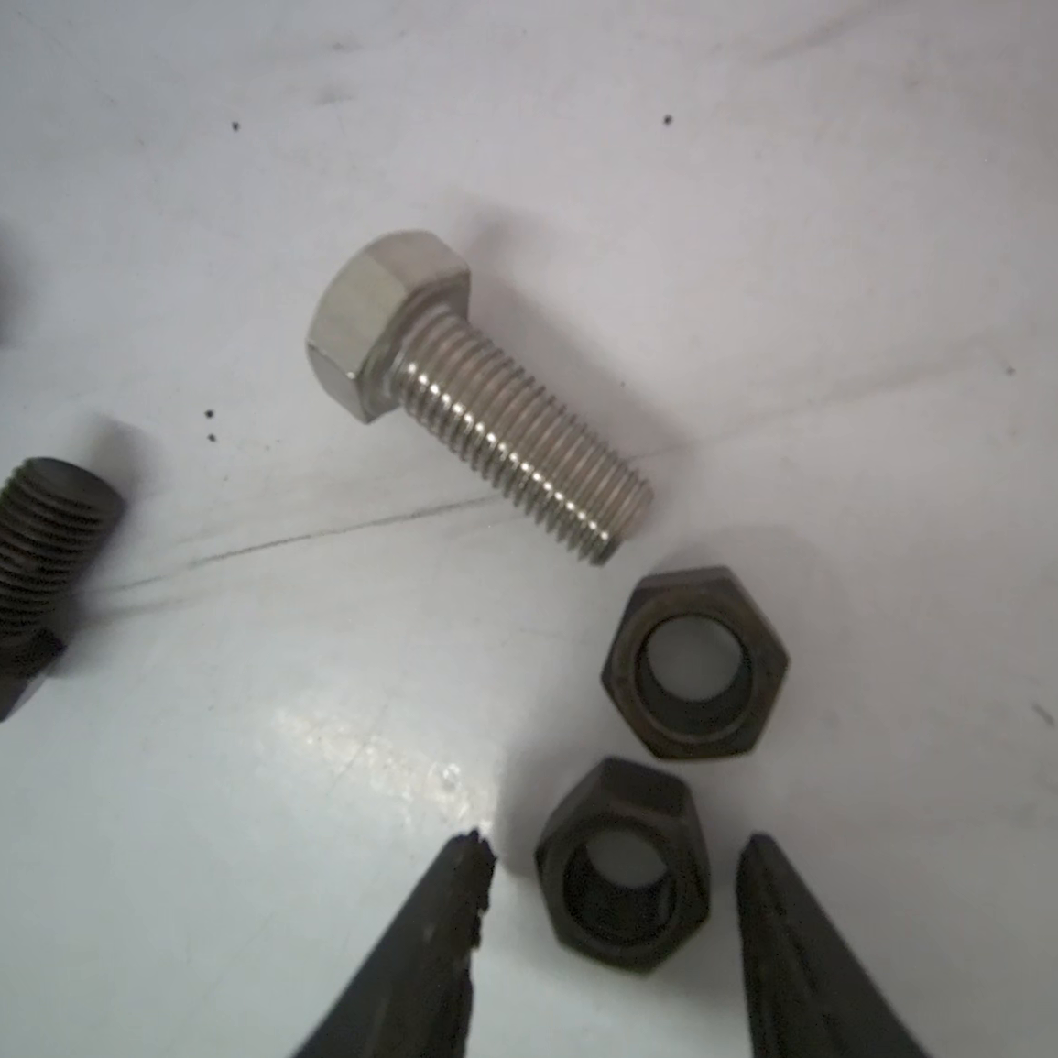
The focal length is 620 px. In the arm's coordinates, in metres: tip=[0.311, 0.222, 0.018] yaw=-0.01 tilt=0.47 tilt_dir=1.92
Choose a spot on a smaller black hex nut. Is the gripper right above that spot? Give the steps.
Smaller black hex nut: pixel (623, 925)
Spot straight below the gripper: (596, 870)
Offset right in the image ≈ 0.004 m
Offset up in the image ≈ -0.006 m
Image right, in the arm's axes = (cos(yaw), sin(yaw)) = (cos(-0.01), sin(-0.01)) = (1.000, -0.010)
Image up, in the arm's axes = (-sin(yaw), cos(yaw)) = (0.010, 1.000)
Move = offset right × image right + offset up × image up = 0.004 × (1.000, -0.010) + (-0.006) × (0.010, 1.000) = (0.004, -0.006) m
Goal = tip + move = (0.311, 0.222) + (0.004, -0.006) = (0.315, 0.216) m
Distance to move = √(0.004² + (-0.006)²) = 0.007 m
Lined up (within 0.02 m)? 0.007 < 0.02, so yes
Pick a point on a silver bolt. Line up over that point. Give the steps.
Silver bolt: pixel (398, 349)
Spot straight below the gripper: (596, 870)
Offset right in the image ≈ -0.025 m
Offset up in the image ≈ 0.073 m
Image right, in the arm's axes = (cos(yaw), sin(yaw)) = (cos(-0.01), sin(-0.01)) = (1.000, -0.010)
Image up, in the arm's axes = (-sin(yaw), cos(yaw)) = (0.010, 1.000)
Move = offset right × image right + offset up × image up = -0.025 × (1.000, -0.010) + 0.073 × (0.010, 1.000) = (-0.024, 0.073) m
Goal = tip + move = (0.311, 0.222) + (-0.024, 0.073) = (0.287, 0.295) m
Distance to move = √((-0.024)² + 0.073²) = 0.077 m
Lined up before the move (within 0.02 m)? 0.077 ≥ 0.02, so no
